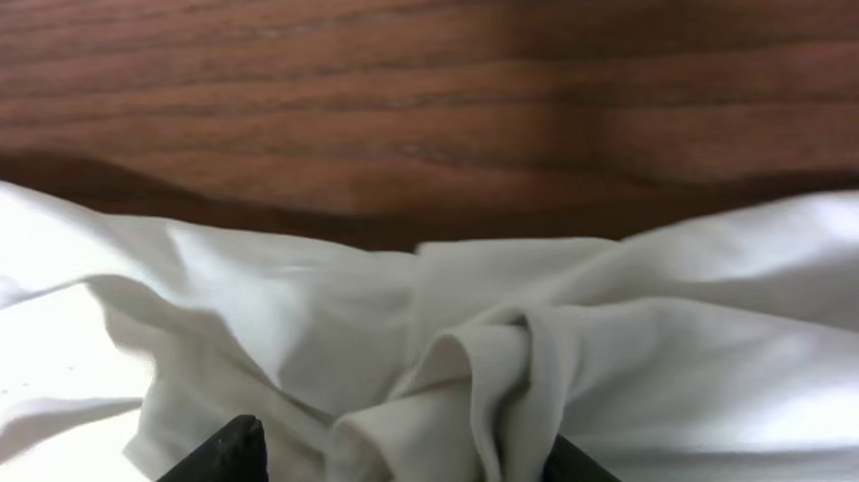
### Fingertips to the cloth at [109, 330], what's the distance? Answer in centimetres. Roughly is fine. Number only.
7

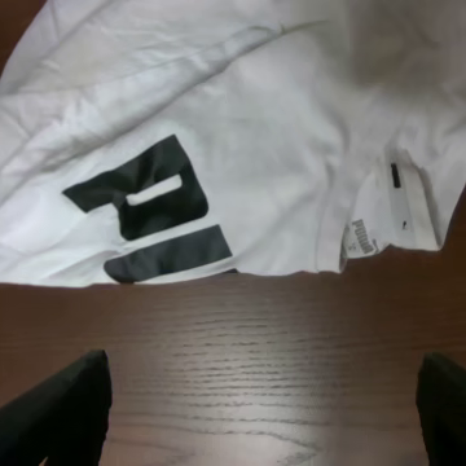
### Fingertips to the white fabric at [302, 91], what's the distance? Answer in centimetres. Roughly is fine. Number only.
17

